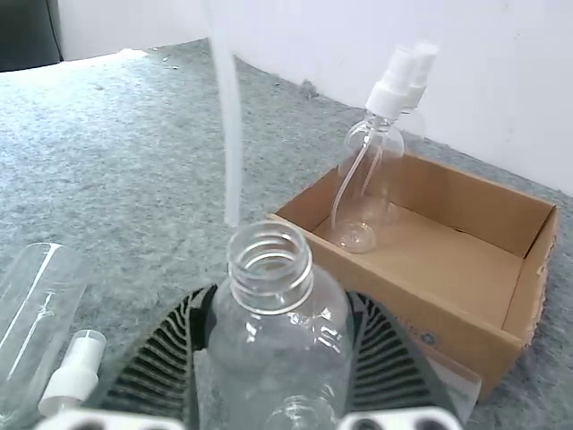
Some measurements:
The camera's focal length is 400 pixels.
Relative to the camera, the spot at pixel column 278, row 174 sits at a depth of 396mm.
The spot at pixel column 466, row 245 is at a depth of 331mm.
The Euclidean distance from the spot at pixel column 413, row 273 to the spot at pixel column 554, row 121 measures 239mm.
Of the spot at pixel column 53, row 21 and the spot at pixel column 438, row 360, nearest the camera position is the spot at pixel column 438, row 360.
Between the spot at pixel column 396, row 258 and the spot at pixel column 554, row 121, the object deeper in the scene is the spot at pixel column 554, row 121.
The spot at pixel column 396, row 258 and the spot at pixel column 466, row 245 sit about 67mm from each other.
